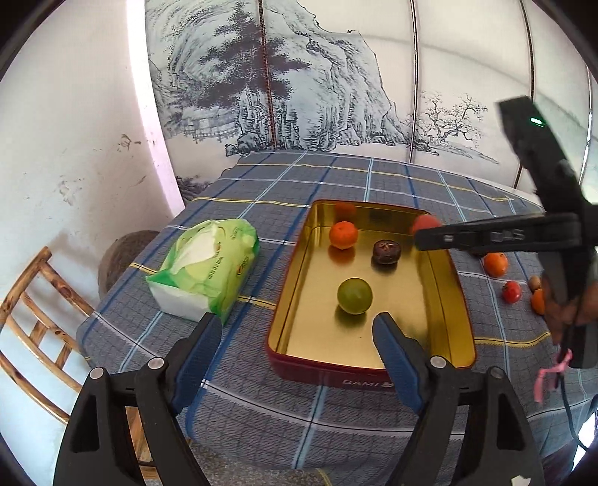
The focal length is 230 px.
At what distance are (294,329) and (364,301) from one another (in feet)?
0.25

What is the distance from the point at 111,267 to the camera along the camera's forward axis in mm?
631

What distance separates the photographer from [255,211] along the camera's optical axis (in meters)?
0.41

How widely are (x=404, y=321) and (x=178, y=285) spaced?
0.775 ft

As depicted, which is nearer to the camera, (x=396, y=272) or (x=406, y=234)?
(x=396, y=272)

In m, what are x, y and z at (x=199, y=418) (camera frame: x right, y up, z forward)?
(-0.087, -0.145, 0.152)

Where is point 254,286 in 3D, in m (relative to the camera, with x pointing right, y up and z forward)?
(-0.052, -0.039, 0.272)

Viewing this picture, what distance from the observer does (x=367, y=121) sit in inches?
25.89

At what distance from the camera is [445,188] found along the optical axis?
1.540ft

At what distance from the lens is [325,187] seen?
0.47m

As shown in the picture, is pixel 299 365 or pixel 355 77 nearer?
pixel 299 365

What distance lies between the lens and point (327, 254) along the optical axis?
0.31 metres

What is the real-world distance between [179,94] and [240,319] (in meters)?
0.88

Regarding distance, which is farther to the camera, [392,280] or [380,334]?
[392,280]

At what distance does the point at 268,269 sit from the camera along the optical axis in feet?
0.96

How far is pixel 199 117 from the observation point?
2.319ft

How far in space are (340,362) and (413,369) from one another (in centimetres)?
14.0
